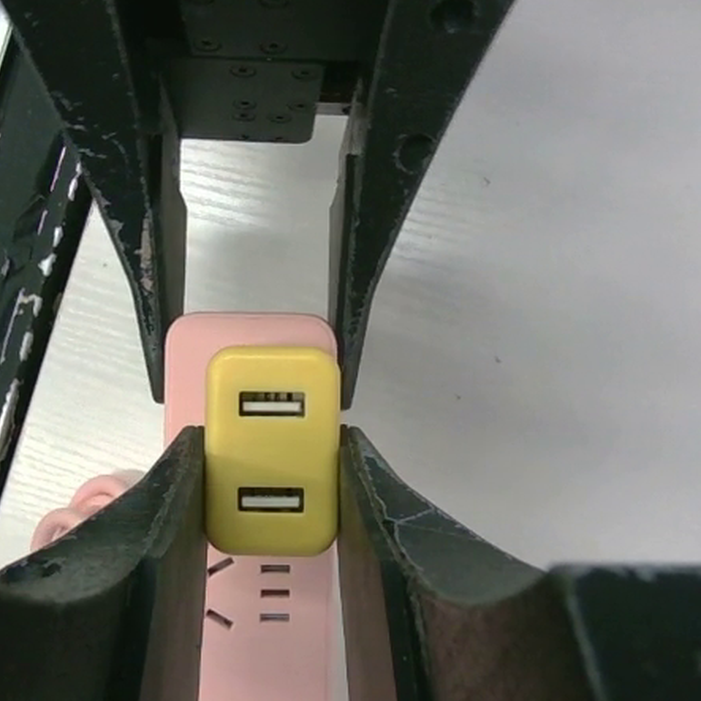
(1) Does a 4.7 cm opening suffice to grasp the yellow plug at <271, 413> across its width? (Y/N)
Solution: Y
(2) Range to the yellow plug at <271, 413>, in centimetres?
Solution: About 12.7 cm.
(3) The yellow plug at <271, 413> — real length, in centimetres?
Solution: Maybe 3.9 cm.
